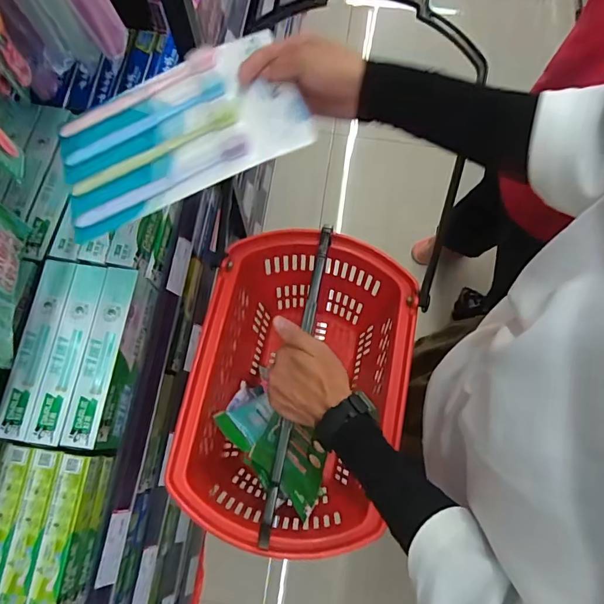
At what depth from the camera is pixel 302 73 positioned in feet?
1.371

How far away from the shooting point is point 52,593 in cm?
51.3

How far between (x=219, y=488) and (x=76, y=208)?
1.599 ft

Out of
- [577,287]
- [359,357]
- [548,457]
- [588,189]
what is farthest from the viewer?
[359,357]

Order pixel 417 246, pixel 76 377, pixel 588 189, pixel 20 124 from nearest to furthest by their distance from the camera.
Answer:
pixel 588 189, pixel 76 377, pixel 20 124, pixel 417 246

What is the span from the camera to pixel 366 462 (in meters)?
0.442

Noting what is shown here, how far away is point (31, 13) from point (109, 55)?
0.085 m

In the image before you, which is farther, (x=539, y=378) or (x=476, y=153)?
(x=476, y=153)

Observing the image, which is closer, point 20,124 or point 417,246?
point 20,124

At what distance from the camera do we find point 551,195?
0.420 meters

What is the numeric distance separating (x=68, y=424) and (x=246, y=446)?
0.267m

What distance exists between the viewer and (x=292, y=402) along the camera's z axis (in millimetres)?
490

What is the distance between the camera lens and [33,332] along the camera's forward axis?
0.584 m

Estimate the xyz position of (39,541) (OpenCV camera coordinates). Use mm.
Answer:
(-310, 282, 529)

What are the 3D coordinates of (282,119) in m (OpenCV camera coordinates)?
(-0.018, -0.177, 0.434)

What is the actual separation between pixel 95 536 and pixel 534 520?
53.8cm

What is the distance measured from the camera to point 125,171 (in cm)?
46.4

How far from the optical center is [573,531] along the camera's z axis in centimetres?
26.2

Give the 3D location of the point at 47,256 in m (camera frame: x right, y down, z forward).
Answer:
(-0.353, -0.063, 0.619)

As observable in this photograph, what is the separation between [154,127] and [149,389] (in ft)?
1.361

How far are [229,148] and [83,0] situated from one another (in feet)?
0.884

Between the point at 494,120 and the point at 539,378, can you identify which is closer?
the point at 539,378

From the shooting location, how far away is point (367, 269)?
2.467 feet
